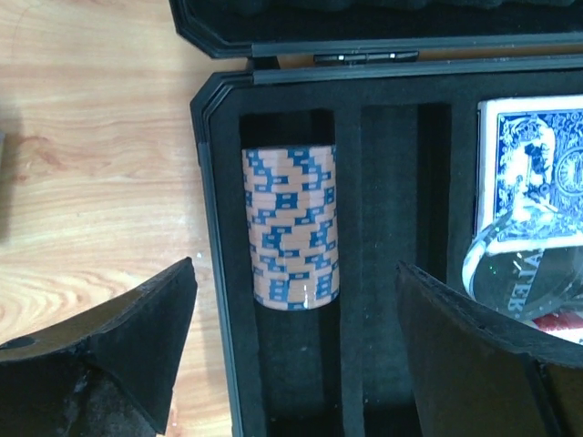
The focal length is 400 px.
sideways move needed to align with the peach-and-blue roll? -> 0.2cm to the left.
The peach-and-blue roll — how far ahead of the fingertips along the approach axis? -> Roughly 1.7cm.
